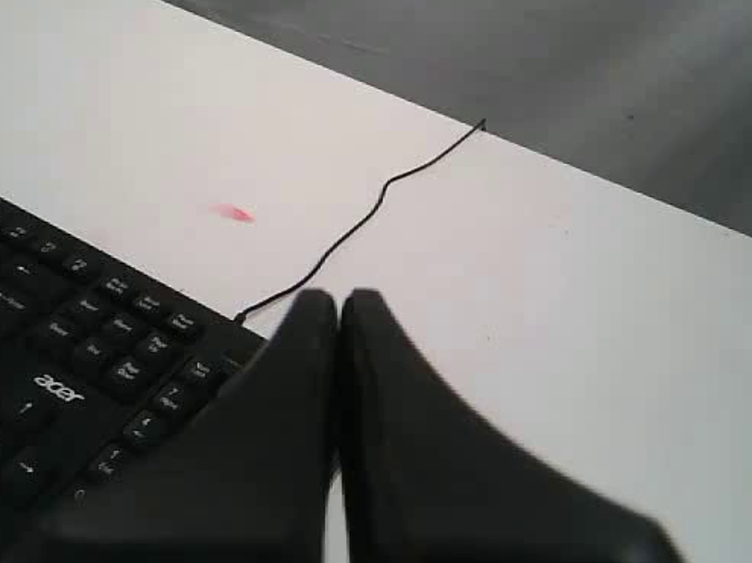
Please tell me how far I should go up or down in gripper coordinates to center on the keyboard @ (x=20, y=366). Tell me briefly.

Shift 0.102 m down.

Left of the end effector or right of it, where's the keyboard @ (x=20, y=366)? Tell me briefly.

The answer is left.

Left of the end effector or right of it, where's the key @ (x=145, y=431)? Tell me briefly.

The answer is left.

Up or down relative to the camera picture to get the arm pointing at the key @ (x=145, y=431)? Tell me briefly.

Nudge it down.

